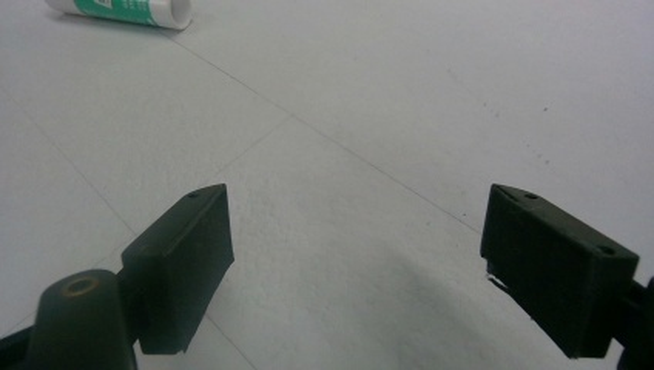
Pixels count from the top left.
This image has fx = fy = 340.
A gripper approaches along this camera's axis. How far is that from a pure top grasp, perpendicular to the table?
34°.
